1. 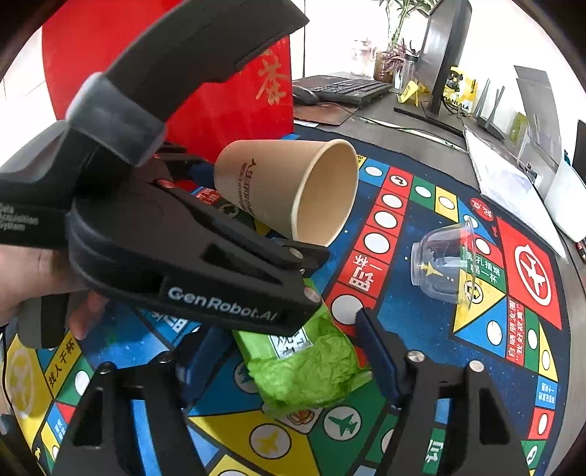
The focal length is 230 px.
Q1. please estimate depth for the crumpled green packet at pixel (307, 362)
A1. approximately 0.092 m

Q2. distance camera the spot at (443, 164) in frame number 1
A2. approximately 0.250 m

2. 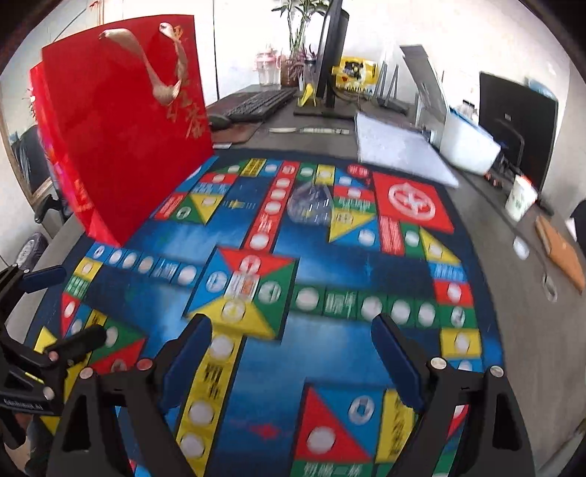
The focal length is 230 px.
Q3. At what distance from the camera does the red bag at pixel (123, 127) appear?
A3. approximately 0.195 m

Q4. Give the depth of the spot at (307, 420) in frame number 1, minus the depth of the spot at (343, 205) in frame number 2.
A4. -0.207 m

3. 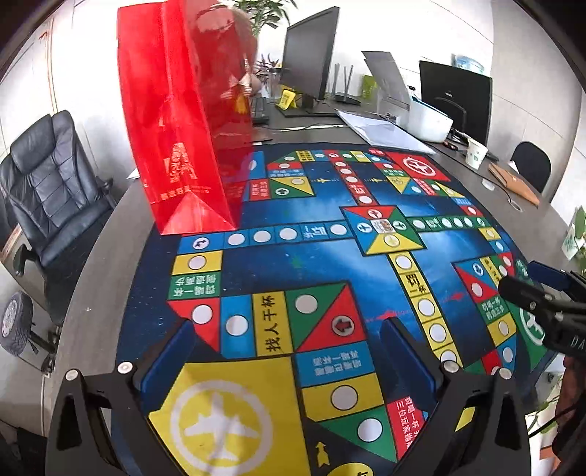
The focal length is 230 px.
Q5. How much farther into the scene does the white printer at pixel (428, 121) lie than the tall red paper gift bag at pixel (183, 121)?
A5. approximately 0.364 m

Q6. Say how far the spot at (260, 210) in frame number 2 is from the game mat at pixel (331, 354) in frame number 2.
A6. approximately 0.189 m

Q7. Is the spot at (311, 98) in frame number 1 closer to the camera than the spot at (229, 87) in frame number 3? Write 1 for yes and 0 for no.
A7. 0

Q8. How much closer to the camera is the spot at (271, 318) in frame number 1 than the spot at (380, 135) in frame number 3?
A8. 0.466 m

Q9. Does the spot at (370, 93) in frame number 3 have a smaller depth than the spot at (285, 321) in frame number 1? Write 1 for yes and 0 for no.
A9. 0

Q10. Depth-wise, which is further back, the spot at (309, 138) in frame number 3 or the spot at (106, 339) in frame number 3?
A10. the spot at (309, 138) in frame number 3

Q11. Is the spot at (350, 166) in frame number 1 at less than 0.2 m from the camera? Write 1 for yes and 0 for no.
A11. 1

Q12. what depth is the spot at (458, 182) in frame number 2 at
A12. approximately 0.396 m

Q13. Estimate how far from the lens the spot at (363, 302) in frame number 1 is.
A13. approximately 0.130 m

